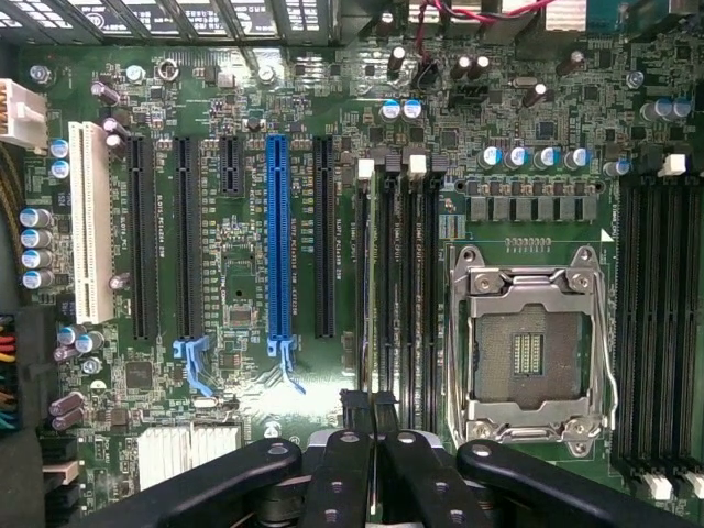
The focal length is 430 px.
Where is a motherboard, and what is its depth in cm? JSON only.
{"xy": [289, 230], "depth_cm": 19.9}
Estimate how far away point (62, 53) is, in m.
0.191
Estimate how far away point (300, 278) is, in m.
0.201
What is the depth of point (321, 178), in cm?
19.4
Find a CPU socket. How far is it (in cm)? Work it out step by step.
Position in the image: (529, 367)
Edge pixels: (530, 441), (532, 267)
Span in the image = √((532 − 530)² + (441 − 267)²) = 174 px
Real span ≈ 8.2 cm
Distance from the camera = focal length × real span ÷ span in the image = 430 × 8.2 ÷ 174 = 20.3 cm
